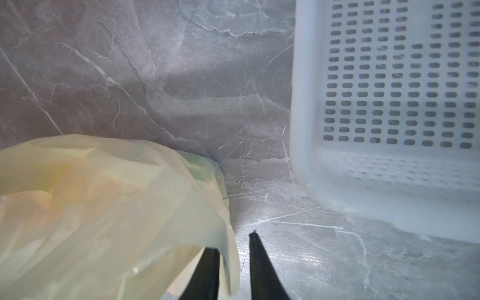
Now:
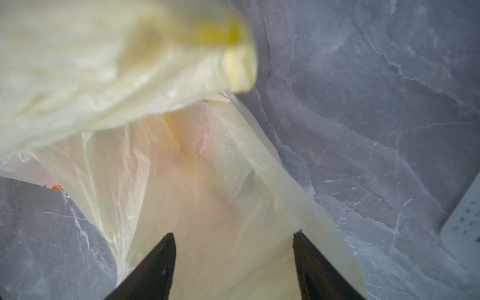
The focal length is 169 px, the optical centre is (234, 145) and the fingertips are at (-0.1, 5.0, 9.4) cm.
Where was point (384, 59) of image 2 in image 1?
[216, 31]
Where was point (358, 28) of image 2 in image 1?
[188, 20]
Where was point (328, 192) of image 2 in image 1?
[224, 156]
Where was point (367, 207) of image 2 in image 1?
[257, 151]
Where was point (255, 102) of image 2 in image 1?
[144, 116]
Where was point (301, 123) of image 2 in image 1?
[181, 113]
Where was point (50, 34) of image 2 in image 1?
out of view
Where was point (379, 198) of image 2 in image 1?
[262, 139]
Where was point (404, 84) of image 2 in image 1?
[239, 41]
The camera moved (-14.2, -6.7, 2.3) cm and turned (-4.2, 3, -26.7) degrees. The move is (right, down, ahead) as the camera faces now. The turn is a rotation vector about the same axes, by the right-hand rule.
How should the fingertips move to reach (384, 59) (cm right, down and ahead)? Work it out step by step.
Match in image 1: (216, 31)
Lens distortion: small
Without the rotation = (216, 31) rotated by (4.2, -3, 26.7) degrees = (265, 15)
Parallax in x = 265 - 384 = -119 px
Pixels from centre = 265 - 234 = 31 px
Depth = (focal length × move right - pixels from centre × move ahead) / parallax = (169 × (-14.2) - 31 × 2.3) / (-119) = (-2399.8 - 71.3) / (-119) = -2471.1 / (-119) = 20.8 cm
Right of the camera ≈ 18.5 cm
Down from the camera ≈ -10.0 cm
From the fingertips = (right, down, depth) - fingertips = (18.5, -10.0, 20.8) - (-0.1, 5.0, 9.4) = (18.6, -15.0, 11.4) cm
Would the fingertips close on that exact spot? no
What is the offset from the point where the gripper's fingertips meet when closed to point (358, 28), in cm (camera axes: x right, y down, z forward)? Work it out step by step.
Match in image 1: (188, 20)
Lens distortion: small
Without the rotation = (188, 20) rotated by (4.2, -3, 26.7) degrees = (244, -11)
Parallax in x = 244 - 358 = -114 px
Pixels from centre = 244 - 234 = 10 px
Depth = (focal length × move right - pixels from centre × move ahead) / parallax = (169 × (-14.2) - 10 × 2.3) / (-114) = (-2399.8 - 23) / (-114) = -2422.8 / (-114) = 21.3 cm
Right of the camera ≈ 15.7 cm
Down from the camera ≈ -13.9 cm
From the fingertips = (right, down, depth) - fingertips = (15.7, -13.9, 21.3) - (-0.1, 5.0, 9.4) = (15.8, -18.9, 11.9) cm
Would the fingertips close on that exact spot? no
